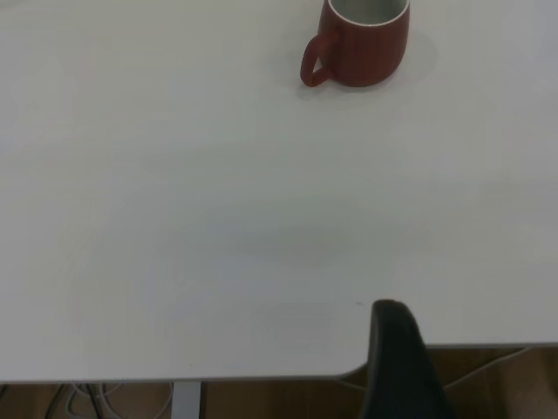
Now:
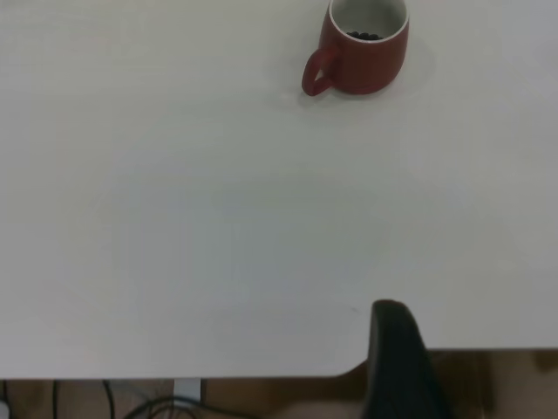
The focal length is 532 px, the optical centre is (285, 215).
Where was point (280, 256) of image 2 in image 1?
[277, 250]
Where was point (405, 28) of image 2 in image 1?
[406, 12]
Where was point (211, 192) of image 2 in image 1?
[204, 185]
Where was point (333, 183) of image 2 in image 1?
[333, 175]
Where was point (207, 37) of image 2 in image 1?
[202, 34]
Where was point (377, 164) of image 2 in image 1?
[379, 156]
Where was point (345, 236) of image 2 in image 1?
[347, 230]
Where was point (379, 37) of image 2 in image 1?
[379, 28]
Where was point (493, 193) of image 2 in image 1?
[504, 183]
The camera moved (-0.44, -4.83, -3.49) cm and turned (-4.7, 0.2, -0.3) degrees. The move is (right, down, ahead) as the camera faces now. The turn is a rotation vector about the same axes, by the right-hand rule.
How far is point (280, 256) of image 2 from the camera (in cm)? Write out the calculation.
Match in image 1: (277, 250)
Lens distortion: small
Without the rotation = (277, 250) rotated by (4.7, -0.2, 0.3) degrees = (275, 206)
Disparity in y = 206 - 256 = -50 px
Pixels from centre = 206 - 215 = -9 px
Depth = (focal length * move down - pixels from centre * move ahead) / disparity = (532 * (-4.83) - (-9) * (-3.49)) / (-50) = (-2569.56 - 31.41) / (-50) = -2600.97 / (-50) = 52.0 cm
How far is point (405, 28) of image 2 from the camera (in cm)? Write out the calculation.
Match in image 1: (406, 12)
Lens distortion: small
Without the rotation = (406, 12) rotated by (4.7, -0.2, 0.3) degrees = (410, -39)
Disparity in y = -39 - 28 = -67 px
Pixels from centre = -39 - 215 = -254 px
Depth = (focal length * move down - pixels from centre * move ahead) / disparity = (532 * (-4.83) - (-254) * (-3.49)) / (-67) = (-2569.56 - 886.46) / (-67) = -3456.02 / (-67) = 51.6 cm
